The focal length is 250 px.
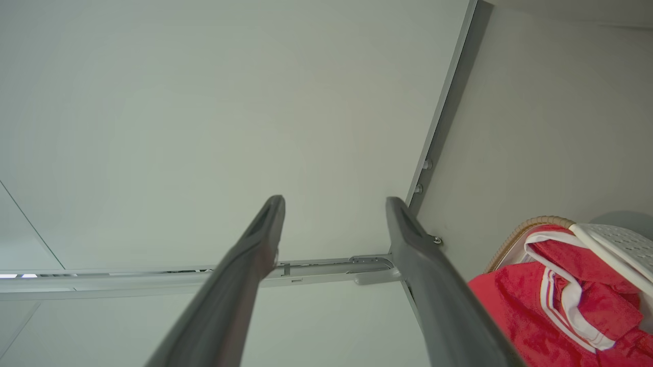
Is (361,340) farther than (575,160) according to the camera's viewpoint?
Yes

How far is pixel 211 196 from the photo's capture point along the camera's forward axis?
718 millimetres

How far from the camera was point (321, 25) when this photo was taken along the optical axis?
53.0cm

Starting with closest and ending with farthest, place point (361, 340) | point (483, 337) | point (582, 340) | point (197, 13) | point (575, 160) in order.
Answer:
point (483, 337) < point (582, 340) < point (575, 160) < point (197, 13) < point (361, 340)

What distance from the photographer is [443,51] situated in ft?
1.93

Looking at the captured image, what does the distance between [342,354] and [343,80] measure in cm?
70.5

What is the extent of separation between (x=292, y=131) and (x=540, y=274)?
0.56 meters

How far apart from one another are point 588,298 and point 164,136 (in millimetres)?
823

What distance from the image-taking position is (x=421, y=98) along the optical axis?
647 mm

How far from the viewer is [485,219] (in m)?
0.60

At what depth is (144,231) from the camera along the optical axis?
74.5 centimetres

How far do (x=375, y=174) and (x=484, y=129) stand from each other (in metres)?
0.30

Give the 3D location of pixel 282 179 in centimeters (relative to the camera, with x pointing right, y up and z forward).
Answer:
(-12.6, 0.9, 72.9)

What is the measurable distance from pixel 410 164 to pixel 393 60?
307 millimetres

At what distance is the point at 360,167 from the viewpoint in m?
0.74

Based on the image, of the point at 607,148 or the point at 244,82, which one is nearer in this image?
the point at 607,148

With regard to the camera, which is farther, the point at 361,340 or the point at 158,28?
the point at 361,340

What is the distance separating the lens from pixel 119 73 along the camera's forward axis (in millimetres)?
516

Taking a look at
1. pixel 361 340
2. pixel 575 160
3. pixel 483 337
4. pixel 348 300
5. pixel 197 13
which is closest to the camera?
pixel 483 337

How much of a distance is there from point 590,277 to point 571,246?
39 millimetres

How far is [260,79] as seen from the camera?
572 mm

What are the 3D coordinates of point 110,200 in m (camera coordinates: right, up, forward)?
(-0.593, -0.047, 0.668)

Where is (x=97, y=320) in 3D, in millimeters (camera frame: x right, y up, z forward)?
(-627, -377, 651)
